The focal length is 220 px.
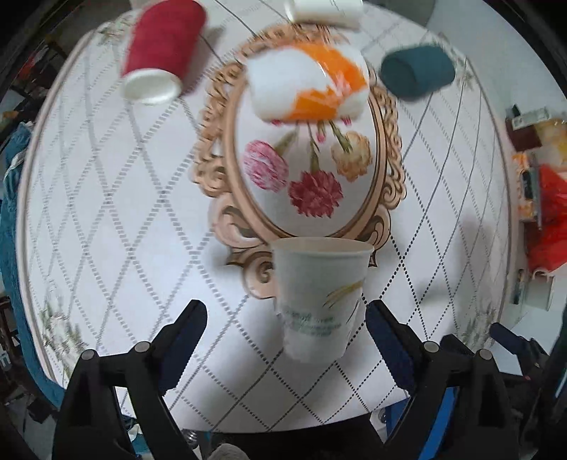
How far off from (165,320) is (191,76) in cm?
22.6

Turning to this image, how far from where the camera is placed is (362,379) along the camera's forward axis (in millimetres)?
191

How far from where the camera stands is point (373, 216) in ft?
0.60

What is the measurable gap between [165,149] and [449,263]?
0.32 m

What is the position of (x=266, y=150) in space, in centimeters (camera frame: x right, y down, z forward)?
(-1.6, -7.3, 16.4)

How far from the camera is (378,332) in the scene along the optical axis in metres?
0.09

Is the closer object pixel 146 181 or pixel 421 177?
pixel 146 181

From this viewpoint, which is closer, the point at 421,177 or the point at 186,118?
the point at 186,118

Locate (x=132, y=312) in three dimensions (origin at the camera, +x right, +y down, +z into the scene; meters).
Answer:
(-0.138, 0.065, 0.152)

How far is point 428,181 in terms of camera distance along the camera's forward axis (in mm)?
192

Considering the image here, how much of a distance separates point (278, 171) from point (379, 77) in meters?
0.17

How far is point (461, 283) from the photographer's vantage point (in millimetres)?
209

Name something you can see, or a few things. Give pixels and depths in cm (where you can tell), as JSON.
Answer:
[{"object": "white paper cup", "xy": [319, 297]}, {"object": "teal cup", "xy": [418, 71]}, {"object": "white-and-orange cup", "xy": [308, 84], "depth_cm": 11.1}, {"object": "red cup", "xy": [155, 53]}]

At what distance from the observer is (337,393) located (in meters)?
0.19

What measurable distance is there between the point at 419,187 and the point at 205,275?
0.22 meters

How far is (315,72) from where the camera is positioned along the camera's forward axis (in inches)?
4.11

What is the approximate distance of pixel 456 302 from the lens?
0.21 m
